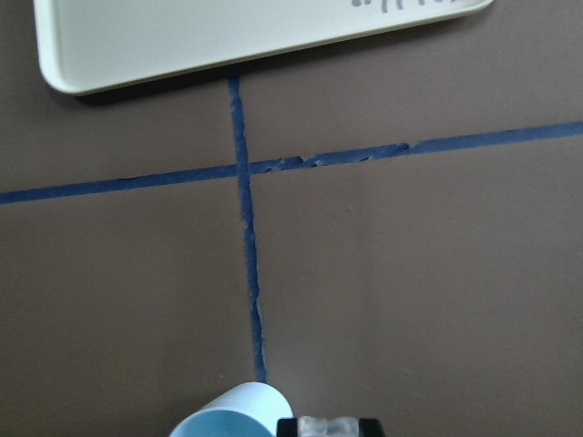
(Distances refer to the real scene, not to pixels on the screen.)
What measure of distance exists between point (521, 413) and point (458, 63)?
26.0cm

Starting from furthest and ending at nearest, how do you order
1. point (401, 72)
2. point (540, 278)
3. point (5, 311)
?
point (5, 311), point (401, 72), point (540, 278)

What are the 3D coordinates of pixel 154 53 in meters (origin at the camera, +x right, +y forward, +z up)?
(-0.115, 0.351, 0.137)

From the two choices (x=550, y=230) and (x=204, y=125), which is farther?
(x=204, y=125)

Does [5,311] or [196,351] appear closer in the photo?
[196,351]

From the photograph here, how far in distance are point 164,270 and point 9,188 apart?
158 millimetres

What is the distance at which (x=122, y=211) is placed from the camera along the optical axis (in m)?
0.346

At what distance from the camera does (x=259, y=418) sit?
24.4 cm

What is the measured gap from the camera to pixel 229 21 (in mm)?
345

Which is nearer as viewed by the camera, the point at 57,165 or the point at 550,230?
the point at 550,230

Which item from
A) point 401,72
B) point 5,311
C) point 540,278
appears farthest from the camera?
point 5,311

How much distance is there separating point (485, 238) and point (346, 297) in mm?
111

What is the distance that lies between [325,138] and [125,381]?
250 millimetres

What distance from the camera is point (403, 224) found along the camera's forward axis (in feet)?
1.040

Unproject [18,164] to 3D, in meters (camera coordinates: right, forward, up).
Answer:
(-0.236, 0.362, 0.046)

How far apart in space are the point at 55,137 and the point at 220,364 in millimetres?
237

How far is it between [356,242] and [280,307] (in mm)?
77

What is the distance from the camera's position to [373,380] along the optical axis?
311mm

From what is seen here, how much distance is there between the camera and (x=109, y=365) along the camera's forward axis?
338mm

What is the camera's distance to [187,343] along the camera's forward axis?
1.086 feet

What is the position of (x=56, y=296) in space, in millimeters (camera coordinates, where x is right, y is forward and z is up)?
(-195, 348, -66)

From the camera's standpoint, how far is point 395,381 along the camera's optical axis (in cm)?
30.9

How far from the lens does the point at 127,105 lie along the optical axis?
1.159 ft
